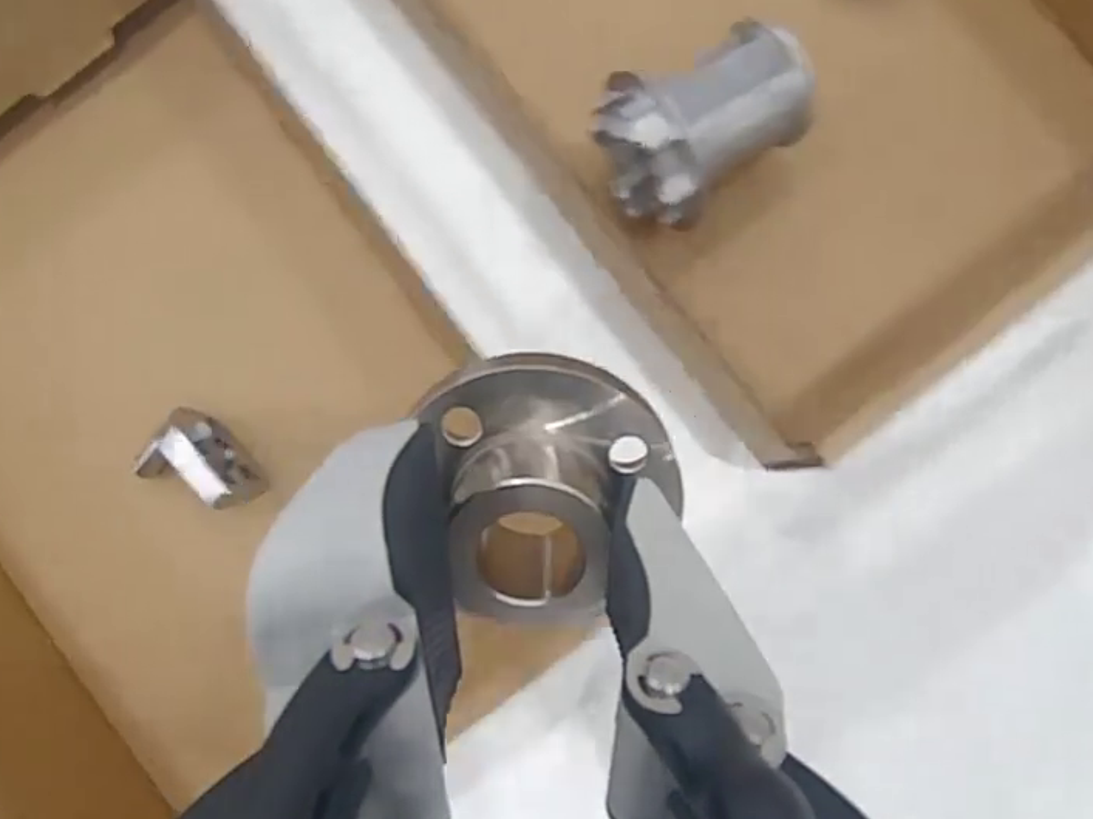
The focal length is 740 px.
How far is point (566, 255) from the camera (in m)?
0.281
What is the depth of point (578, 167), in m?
0.277
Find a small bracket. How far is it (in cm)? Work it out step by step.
Position in the image: (198, 458)
Edge pixels: (153, 436), (263, 485)
Size in pixels = sqrt((263 - 153)^2 + (485 - 436)^2) = 120 px
Real size ≈ 4.3 cm
Depth = focal length * real size / size in pixels = 740 * 4.3 / 120 = 26.5 cm
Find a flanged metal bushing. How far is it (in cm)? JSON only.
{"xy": [534, 419], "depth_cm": 14.0}
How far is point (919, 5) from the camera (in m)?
0.262
